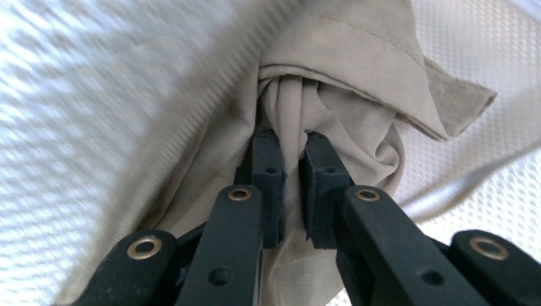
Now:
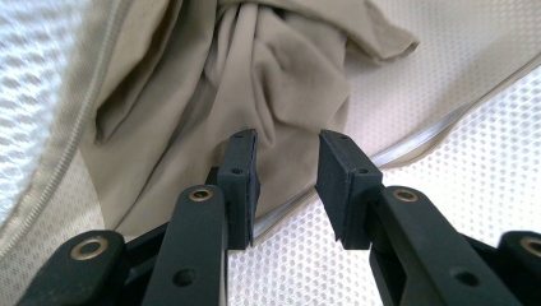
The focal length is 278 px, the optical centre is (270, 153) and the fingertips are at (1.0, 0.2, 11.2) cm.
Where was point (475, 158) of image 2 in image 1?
[501, 220]
